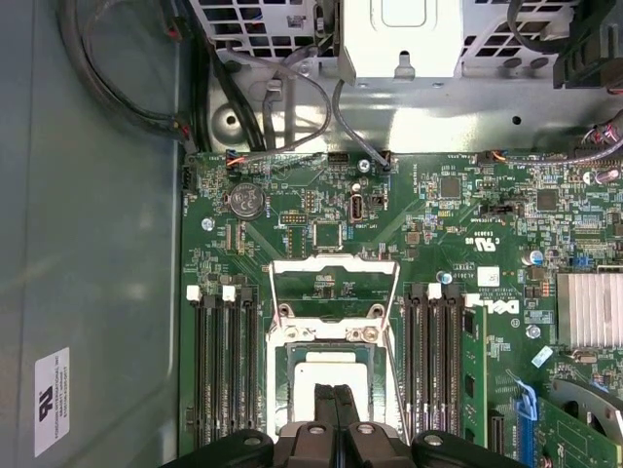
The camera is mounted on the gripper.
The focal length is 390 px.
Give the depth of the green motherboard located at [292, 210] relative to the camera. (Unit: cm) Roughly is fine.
23 cm
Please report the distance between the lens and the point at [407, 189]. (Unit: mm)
233 mm
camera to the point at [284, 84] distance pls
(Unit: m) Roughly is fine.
0.25 m
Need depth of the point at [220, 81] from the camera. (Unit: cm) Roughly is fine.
25 cm
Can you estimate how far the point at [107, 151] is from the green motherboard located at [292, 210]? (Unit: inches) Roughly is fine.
4 in
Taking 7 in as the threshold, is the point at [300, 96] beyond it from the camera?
yep
